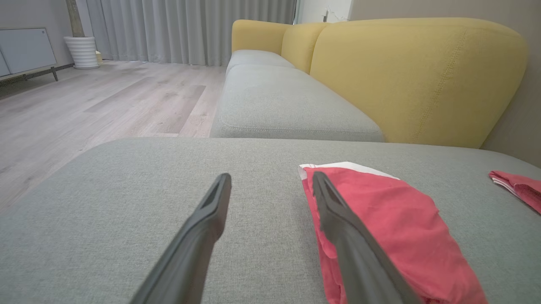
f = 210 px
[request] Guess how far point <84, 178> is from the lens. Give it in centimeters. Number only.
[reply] 29.6
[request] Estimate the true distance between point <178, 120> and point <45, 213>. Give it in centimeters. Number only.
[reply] 126.4
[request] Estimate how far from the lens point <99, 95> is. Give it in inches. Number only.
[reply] 67.3
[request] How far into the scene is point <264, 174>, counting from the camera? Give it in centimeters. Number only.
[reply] 32.1
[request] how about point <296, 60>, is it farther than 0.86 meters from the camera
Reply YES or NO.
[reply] YES
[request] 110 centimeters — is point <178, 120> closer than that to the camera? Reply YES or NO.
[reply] NO
